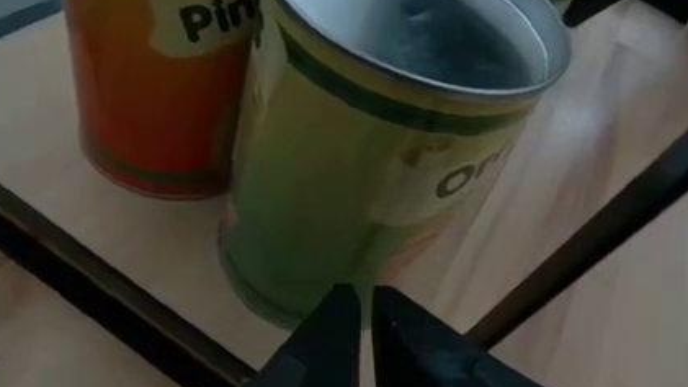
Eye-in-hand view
What margin of depth does point [680, 311] have over point [69, 26]? Reply in plain English.

Just about 13.2 cm.

Which of point [613, 149] and point [612, 293] is at the front, depth-wise? Reply in plain English.

Point [612, 293].

I'd like to know the distance between point [613, 149] and point [69, 5]. Reply in plain English.

Straight line: 33.7 cm.

Where along the depth axis is point [257, 106], counting from the camera? Reply in plain English.

About 12.1 cm.

